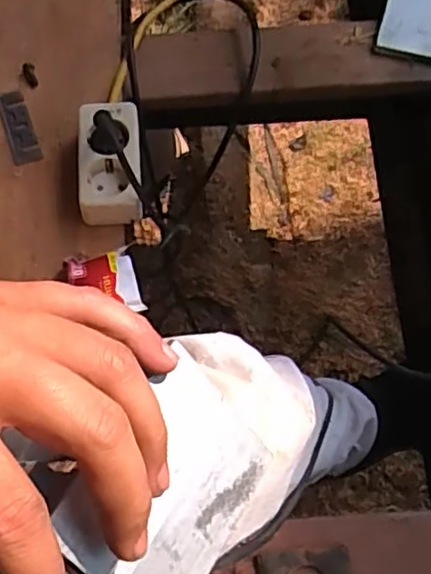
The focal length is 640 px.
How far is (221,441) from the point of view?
0.850 feet

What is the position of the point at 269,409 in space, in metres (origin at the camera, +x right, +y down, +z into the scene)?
(0.028, 0.066, 0.342)

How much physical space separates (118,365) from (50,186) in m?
0.456

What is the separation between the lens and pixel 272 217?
5.725ft

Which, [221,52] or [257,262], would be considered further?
[257,262]

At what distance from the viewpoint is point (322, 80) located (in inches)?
27.69

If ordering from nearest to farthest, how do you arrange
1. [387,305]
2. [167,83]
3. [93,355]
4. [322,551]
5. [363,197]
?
1. [93,355]
2. [322,551]
3. [167,83]
4. [387,305]
5. [363,197]

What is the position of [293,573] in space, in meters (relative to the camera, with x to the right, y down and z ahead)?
(0.063, 0.233, 0.510)

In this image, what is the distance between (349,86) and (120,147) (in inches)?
10.62

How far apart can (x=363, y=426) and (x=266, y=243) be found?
108.8cm

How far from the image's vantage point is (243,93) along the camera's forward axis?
692 millimetres

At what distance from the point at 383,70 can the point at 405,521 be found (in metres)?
0.458

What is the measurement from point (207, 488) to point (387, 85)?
0.572 meters

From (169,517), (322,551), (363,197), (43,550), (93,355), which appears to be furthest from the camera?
(363,197)

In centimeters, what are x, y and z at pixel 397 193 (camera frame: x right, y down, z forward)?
(21.5, -10.9, 80.4)

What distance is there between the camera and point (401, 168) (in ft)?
2.569

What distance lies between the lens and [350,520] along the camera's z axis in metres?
0.526

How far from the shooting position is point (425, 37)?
2.395 ft

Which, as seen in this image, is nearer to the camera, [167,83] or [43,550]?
[43,550]

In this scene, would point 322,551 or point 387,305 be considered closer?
point 322,551

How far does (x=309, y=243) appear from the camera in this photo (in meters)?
1.743

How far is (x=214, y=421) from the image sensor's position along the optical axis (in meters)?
0.257

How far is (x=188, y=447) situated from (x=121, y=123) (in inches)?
16.63
